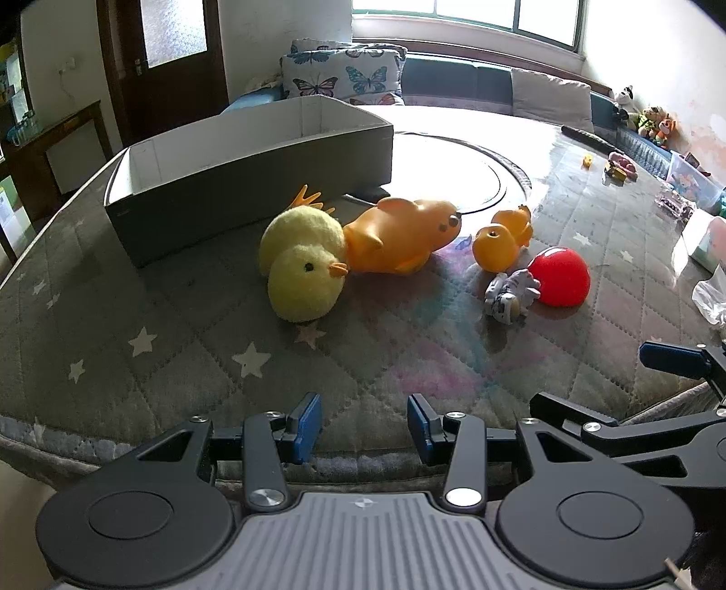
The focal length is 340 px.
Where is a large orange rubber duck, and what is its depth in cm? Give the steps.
Position in the image: (399, 236)
Endpoints: (399, 275), (403, 198)
Size in the image = √((403 - 399)² + (275 - 198)²) = 77 px
Actual size ≈ 5.7 cm
Distance from the camera = focal length × actual size / size in the image = 340 × 5.7 / 77 = 25.2 cm
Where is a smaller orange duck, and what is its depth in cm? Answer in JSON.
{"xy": [502, 241], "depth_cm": 23.7}
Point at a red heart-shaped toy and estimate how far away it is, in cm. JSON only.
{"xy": [561, 277], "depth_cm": 22.7}
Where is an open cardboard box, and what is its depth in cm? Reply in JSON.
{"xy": [254, 159], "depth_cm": 25.3}
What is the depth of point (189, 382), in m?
0.189
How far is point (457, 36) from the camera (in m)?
1.894
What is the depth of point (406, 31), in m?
1.874
